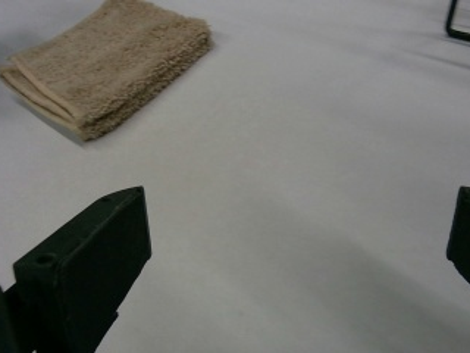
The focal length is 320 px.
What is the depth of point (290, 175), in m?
0.171
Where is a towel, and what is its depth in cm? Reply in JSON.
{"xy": [88, 77], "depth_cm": 23.4}
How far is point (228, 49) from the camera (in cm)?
24.8
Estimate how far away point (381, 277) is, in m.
0.133
